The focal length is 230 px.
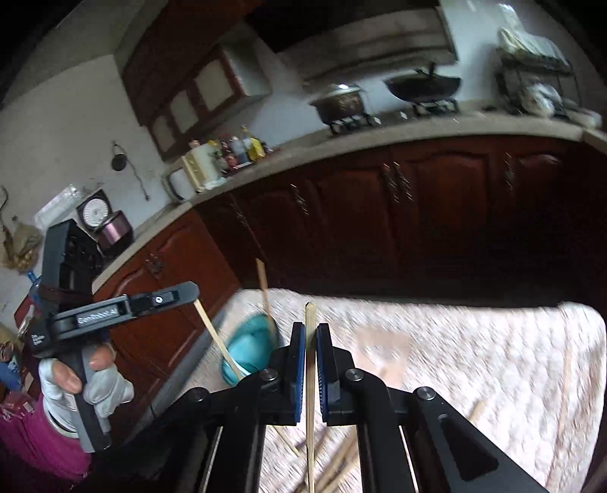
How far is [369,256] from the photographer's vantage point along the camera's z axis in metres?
1.017

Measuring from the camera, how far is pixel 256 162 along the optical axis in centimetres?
123.1

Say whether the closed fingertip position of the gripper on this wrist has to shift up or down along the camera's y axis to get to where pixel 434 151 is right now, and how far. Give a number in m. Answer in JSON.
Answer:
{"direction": "up", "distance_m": 0.412}

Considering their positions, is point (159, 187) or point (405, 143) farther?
point (159, 187)

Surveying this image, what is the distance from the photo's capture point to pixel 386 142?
0.650 metres

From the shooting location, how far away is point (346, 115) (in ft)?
2.669

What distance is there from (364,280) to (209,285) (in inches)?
38.77

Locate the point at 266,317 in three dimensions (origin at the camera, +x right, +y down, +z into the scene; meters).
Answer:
(-0.064, 0.080, 0.363)

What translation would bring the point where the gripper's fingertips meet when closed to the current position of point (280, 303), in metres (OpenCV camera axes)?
(-0.061, 0.044, 0.386)

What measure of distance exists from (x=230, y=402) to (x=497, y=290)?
1139mm

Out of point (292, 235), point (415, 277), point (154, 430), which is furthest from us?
point (292, 235)

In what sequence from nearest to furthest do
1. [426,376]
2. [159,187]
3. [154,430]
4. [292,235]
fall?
[154,430] < [426,376] < [292,235] < [159,187]

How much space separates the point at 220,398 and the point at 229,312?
21.57 inches

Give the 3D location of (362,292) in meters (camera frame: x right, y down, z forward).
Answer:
(0.290, 0.130, 1.195)

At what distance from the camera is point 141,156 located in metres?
1.387

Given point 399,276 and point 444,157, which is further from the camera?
point 399,276

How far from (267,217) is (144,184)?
1.230 meters

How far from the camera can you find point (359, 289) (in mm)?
1192

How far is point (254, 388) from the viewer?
7.1 centimetres

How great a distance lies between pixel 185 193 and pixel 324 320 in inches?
54.05

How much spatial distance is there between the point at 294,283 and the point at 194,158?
3.519ft

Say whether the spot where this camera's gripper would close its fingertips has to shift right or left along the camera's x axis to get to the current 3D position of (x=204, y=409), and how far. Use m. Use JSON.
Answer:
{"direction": "left", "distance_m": 0.033}

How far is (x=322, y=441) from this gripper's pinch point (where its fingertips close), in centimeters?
27.5

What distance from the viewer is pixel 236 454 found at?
0.141ft

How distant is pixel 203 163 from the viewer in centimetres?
135.0

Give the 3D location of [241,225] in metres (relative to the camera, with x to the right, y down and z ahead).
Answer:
(-0.362, -0.235, 1.244)

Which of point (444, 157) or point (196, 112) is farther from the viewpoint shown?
point (196, 112)
